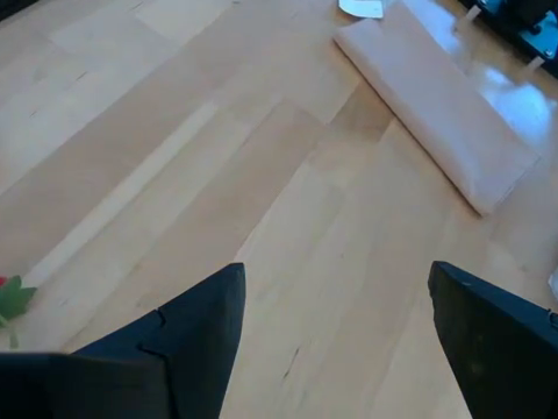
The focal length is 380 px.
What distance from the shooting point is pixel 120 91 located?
29.0 centimetres

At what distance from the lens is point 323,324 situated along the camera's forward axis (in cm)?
26.8

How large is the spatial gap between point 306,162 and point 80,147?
16.9cm

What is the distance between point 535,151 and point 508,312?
40.7cm

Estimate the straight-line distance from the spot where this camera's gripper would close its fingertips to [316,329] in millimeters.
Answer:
169

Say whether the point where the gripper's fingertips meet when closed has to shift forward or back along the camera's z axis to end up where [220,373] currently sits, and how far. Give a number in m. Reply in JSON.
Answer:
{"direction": "back", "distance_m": 0.023}

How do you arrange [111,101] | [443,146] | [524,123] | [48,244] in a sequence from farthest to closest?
1. [524,123]
2. [443,146]
3. [111,101]
4. [48,244]

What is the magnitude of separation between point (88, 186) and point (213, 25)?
0.623 ft

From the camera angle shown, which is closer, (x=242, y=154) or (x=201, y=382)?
(x=201, y=382)

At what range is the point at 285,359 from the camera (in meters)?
0.251

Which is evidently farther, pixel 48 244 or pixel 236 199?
pixel 236 199

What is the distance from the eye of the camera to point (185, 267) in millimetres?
254

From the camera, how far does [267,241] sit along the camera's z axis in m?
0.280

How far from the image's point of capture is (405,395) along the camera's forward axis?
26.6 cm

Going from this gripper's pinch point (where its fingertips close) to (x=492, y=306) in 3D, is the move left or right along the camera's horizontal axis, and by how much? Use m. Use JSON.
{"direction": "right", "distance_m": 0.029}

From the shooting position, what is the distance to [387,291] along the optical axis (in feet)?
0.970

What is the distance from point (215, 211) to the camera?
0.276m

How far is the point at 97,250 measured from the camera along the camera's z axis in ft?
0.789

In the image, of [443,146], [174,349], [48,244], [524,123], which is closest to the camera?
[174,349]

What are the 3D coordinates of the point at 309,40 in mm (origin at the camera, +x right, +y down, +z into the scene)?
(31, -170, 378)

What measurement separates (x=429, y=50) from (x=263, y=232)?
11.65 inches

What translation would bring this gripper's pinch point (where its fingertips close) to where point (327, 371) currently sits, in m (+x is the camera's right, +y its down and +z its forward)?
(0.019, 0.091, 0.147)

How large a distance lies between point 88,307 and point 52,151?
4.26 inches

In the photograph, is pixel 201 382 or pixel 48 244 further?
pixel 48 244

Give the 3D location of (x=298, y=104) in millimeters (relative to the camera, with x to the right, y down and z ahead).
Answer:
(18, -95, 342)

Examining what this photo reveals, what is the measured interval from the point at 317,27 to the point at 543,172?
30.1cm

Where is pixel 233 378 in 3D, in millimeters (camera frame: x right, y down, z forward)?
(-29, 106, 236)
